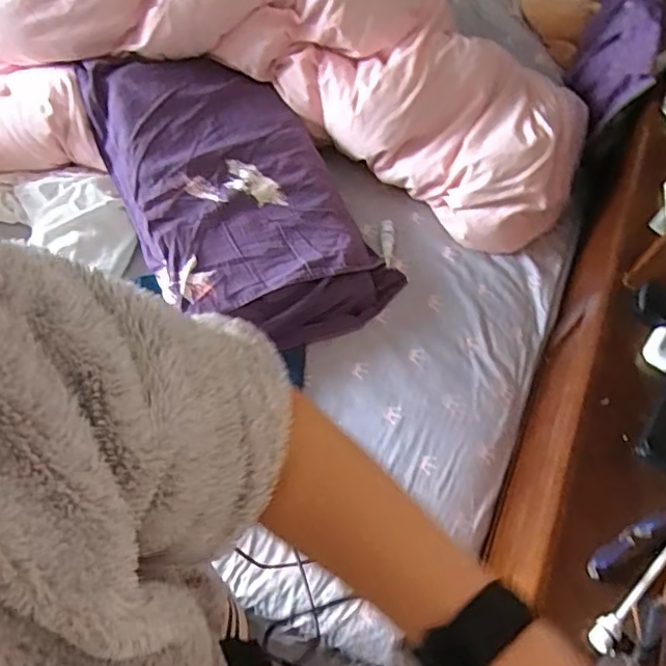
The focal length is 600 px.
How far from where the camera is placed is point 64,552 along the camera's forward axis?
167 mm

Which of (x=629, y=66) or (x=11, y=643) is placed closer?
(x=11, y=643)

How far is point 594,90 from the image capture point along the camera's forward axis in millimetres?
1170

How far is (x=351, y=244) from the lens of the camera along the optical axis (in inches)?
42.71

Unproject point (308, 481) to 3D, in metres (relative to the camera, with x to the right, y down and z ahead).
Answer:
(-0.015, 0.084, 0.338)

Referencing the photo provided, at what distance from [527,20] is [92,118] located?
1.061 meters

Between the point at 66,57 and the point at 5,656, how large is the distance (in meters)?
1.165

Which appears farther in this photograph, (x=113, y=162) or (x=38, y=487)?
(x=113, y=162)

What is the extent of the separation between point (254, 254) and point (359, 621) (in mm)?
603

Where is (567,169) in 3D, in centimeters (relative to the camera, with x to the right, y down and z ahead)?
(42.7, -30.0, 115.4)

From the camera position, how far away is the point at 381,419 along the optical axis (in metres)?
1.004

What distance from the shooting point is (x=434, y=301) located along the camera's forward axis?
1109 millimetres

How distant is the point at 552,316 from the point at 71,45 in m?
1.002

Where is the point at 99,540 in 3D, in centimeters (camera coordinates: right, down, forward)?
(-7.2, 6.3, 17.7)

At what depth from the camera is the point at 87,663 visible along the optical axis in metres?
0.210

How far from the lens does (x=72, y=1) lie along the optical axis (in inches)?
38.94

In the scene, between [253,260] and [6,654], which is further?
[253,260]

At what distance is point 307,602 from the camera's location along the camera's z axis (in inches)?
34.49

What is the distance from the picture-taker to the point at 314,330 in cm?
106.6

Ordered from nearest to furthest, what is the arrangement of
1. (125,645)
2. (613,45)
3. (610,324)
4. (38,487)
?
(38,487), (125,645), (610,324), (613,45)

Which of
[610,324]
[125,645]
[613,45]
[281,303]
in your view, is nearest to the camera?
[125,645]

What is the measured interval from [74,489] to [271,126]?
3.452ft

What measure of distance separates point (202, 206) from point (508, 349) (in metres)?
0.593
